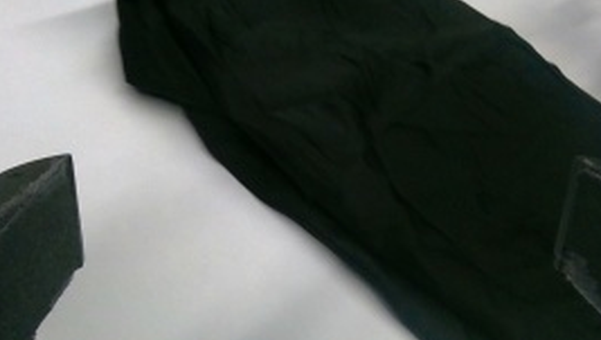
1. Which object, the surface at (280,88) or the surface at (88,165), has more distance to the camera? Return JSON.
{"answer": "surface at (280,88)"}
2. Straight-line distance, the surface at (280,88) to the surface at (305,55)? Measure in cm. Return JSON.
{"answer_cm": 3.2}
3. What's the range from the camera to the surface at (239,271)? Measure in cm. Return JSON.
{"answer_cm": 18.6}
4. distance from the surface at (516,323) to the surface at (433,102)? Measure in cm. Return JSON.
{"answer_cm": 11.7}
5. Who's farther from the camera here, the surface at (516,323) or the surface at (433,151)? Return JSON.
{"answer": "surface at (433,151)"}
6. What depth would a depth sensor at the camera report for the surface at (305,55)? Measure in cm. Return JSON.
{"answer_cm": 26.1}
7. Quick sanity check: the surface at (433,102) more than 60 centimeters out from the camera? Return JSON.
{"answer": false}
